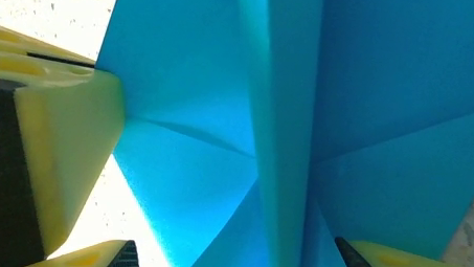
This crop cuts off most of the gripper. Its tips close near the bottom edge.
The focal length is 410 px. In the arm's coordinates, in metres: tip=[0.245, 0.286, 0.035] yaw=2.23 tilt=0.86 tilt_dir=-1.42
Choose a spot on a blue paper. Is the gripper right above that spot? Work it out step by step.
Blue paper: pixel (310, 48)
Going straight down, the gripper lands at: (273, 242)
Gap right in the image ≈ 0.013 m
Gap up in the image ≈ 0.047 m
Image right, in the arm's axes = (cos(yaw), sin(yaw)) = (cos(2.23), sin(2.23)) = (-0.612, 0.790)
Image up, in the arm's axes = (-sin(yaw), cos(yaw)) = (-0.790, -0.612)
Move = gap right × image right + gap up × image up = 0.013 × (-0.612, 0.790) + 0.047 × (-0.790, -0.612) = (-0.045, -0.018) m
Target = tip + move = (0.245, 0.286) + (-0.045, -0.018) = (0.200, 0.268) m
Distance to move = √((-0.045)² + (-0.018)²) = 0.048 m
Lined up (within 0.02 m)? 0.048 ≥ 0.02, so no
